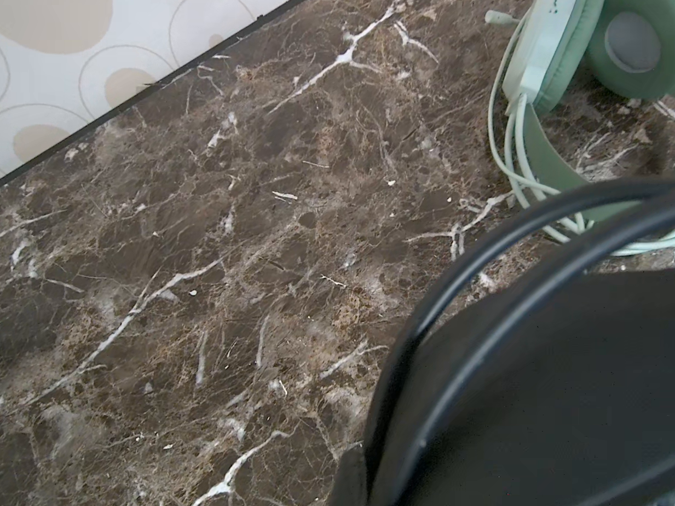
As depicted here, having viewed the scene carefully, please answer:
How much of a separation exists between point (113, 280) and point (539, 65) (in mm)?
413

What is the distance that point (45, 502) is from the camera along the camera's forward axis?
32.1cm

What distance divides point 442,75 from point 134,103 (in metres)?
0.344

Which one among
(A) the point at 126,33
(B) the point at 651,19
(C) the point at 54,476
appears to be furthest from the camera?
(A) the point at 126,33

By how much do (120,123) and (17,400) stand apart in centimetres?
26.7

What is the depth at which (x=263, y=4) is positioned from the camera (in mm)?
458

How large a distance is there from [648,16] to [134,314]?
487 millimetres

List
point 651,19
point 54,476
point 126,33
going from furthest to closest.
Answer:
point 126,33 → point 54,476 → point 651,19

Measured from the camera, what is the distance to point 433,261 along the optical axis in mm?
318

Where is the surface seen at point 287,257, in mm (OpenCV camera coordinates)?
(-44, 5, 344)

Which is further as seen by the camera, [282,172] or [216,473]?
[282,172]

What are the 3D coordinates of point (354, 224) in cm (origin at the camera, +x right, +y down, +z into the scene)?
(1.7, -2.5, 34.2)

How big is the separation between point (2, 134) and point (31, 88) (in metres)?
0.060

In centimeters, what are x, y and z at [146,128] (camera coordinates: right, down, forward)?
(-20.0, -12.3, 41.8)

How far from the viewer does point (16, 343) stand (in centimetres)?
36.9

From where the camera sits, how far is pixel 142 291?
36.2cm

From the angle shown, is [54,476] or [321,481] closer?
[321,481]

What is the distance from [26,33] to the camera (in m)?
0.377

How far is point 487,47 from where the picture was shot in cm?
37.3

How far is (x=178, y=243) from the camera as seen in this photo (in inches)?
14.55

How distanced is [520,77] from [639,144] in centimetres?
14.0

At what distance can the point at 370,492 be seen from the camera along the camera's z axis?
7.5 centimetres

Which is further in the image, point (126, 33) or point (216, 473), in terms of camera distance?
point (126, 33)
